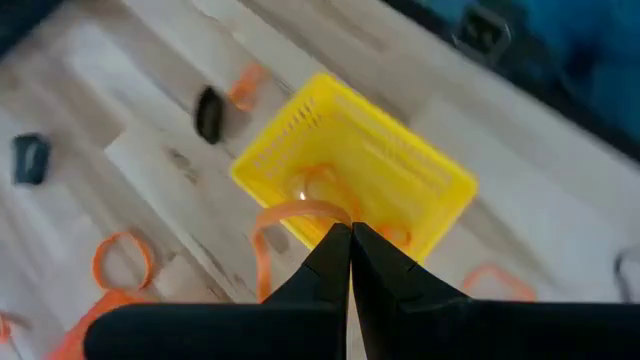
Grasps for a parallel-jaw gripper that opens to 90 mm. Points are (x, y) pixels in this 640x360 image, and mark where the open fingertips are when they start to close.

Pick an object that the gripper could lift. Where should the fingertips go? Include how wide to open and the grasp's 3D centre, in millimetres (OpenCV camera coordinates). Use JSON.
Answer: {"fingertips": [[181, 118], [243, 115]], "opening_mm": 66, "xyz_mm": [-110, -66, 323]}

